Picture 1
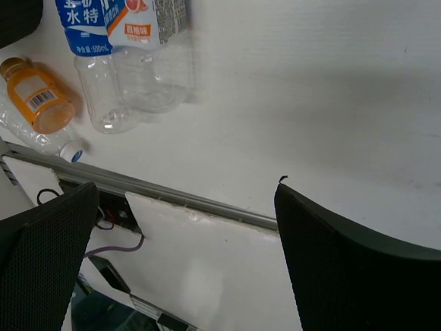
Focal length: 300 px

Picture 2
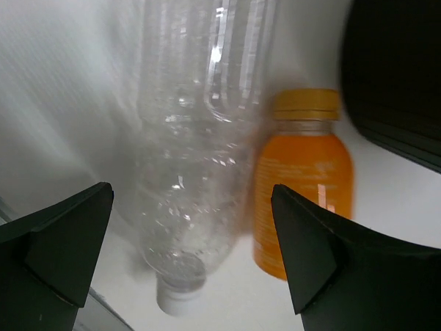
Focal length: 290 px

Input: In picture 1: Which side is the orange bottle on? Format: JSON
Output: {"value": "left"}
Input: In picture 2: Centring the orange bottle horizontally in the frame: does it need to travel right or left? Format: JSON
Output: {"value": "left"}
